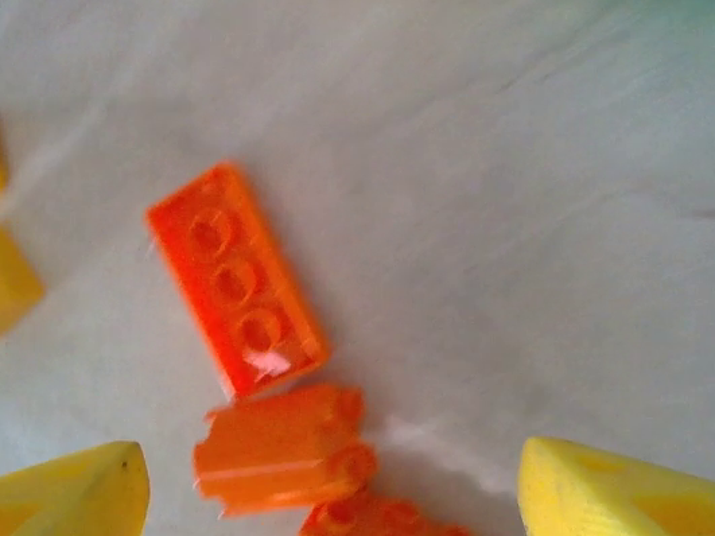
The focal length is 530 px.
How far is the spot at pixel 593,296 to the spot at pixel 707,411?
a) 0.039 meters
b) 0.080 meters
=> a
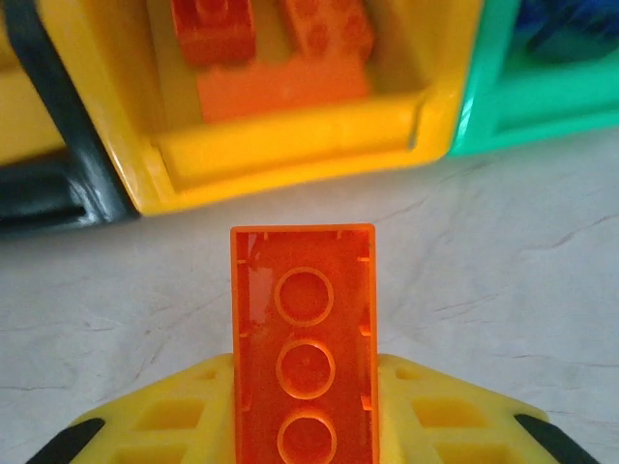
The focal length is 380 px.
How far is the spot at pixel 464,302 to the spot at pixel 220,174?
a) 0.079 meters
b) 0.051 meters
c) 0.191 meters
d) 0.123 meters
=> d
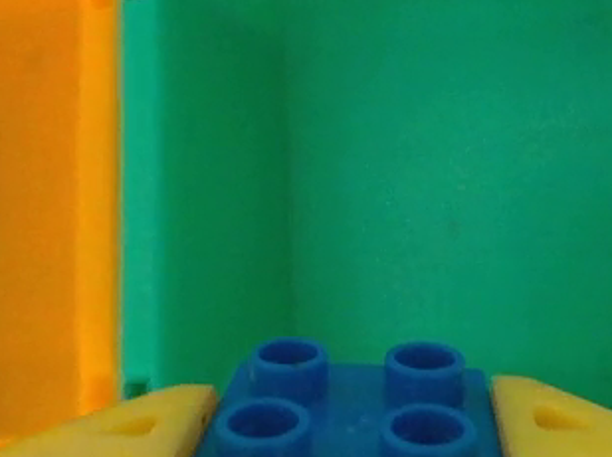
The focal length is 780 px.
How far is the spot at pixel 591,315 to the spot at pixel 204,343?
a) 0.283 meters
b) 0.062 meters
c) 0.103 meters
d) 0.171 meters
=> c
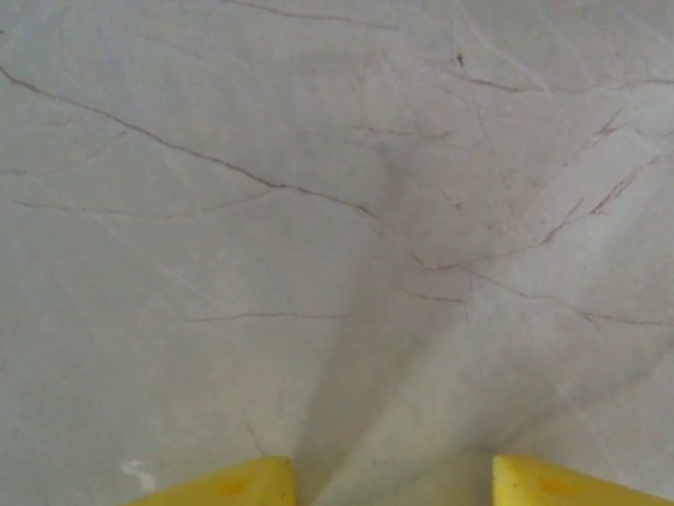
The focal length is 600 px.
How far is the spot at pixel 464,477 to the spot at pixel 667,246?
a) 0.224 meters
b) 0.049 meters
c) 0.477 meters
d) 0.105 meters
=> b
